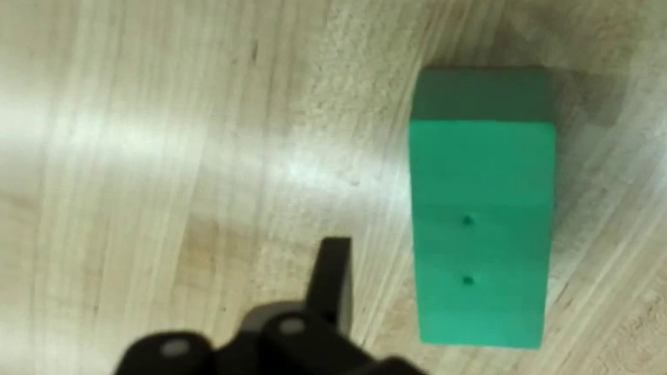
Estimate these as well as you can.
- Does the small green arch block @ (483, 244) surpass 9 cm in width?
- No.
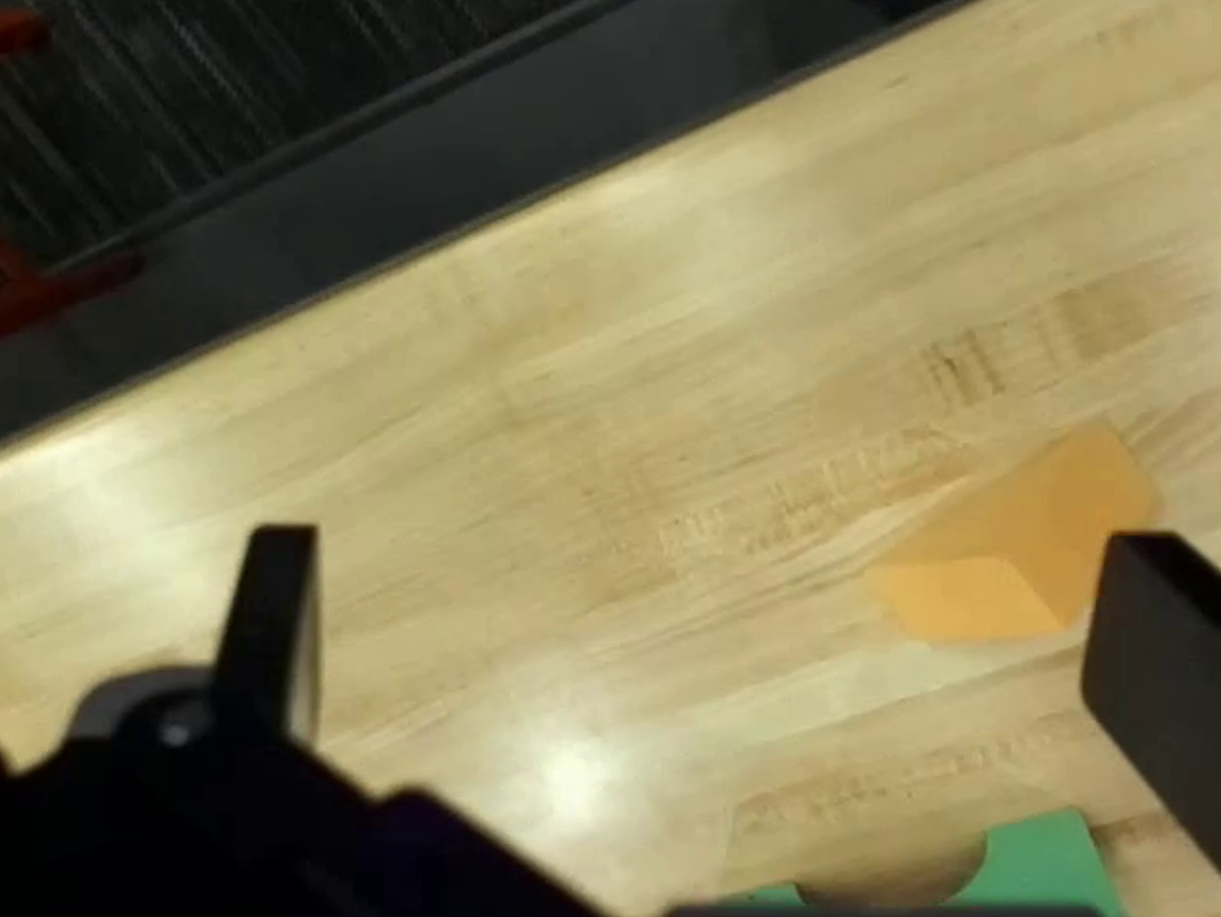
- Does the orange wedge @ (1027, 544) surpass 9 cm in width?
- No.
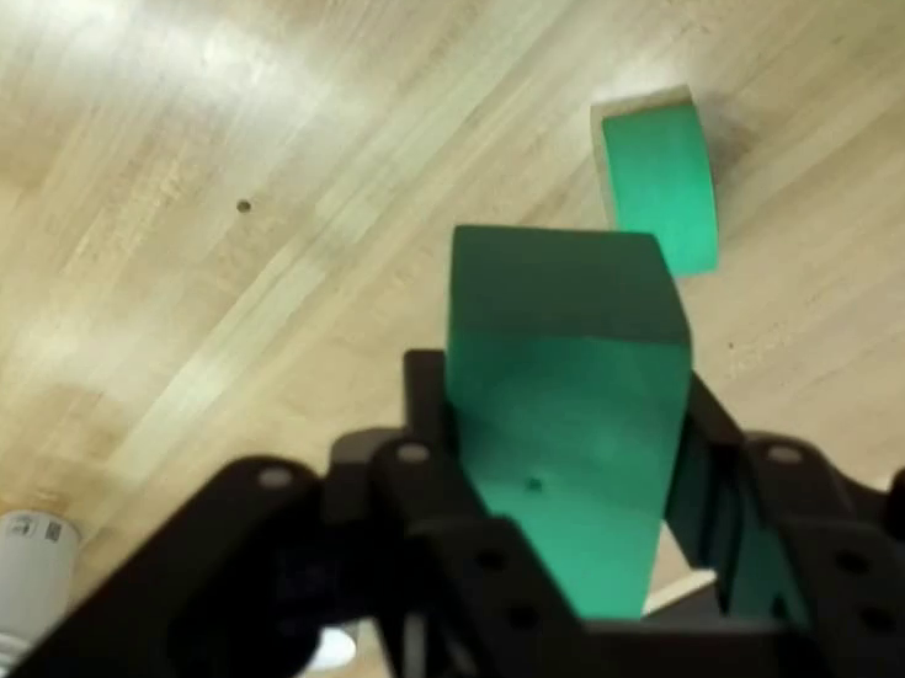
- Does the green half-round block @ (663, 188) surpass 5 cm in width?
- No.
